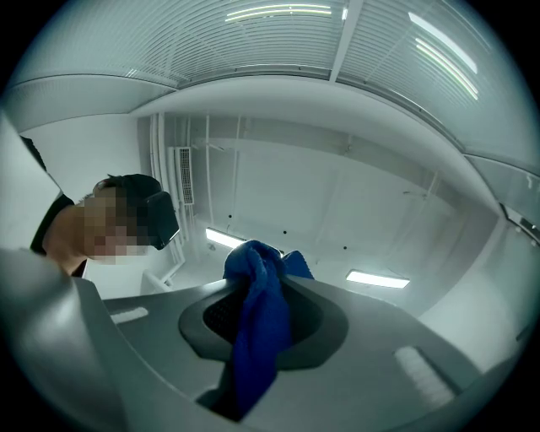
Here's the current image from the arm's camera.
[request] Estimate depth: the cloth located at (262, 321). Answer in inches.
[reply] The camera is 3 inches from the cloth located at (262, 321).
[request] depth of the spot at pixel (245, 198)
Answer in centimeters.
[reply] I'd say 197 centimeters.
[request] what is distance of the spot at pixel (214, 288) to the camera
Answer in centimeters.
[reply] I'd estimate 7 centimeters.
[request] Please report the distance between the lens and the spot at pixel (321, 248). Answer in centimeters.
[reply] Its depth is about 193 centimeters.
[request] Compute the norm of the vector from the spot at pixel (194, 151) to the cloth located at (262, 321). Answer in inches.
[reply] Around 97 inches.
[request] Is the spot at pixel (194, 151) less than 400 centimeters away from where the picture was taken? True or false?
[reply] True.
